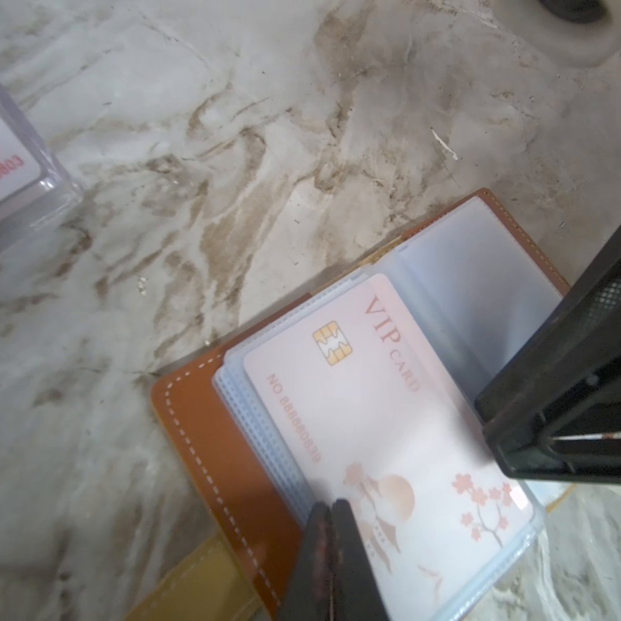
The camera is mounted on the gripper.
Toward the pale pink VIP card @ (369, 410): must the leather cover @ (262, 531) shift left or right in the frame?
right
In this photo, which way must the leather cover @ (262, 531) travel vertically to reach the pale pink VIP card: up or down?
up
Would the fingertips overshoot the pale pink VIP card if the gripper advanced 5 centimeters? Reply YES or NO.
YES
